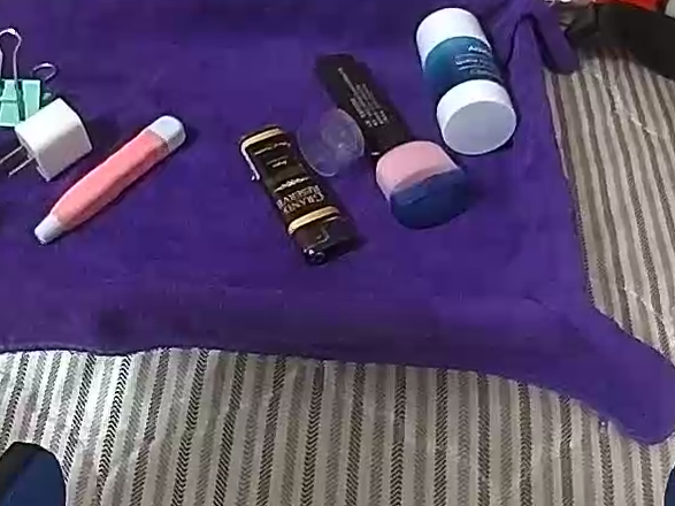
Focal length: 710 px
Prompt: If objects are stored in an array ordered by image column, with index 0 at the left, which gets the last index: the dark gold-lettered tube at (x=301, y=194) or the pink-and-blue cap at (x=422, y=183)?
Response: the pink-and-blue cap

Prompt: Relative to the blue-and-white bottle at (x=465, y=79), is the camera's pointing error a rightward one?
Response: no

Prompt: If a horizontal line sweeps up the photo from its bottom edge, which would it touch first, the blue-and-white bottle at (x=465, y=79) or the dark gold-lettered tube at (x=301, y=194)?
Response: the dark gold-lettered tube

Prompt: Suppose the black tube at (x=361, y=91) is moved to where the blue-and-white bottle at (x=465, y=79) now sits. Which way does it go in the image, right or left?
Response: right

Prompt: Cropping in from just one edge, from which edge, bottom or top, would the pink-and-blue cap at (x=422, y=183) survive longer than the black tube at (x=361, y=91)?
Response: top

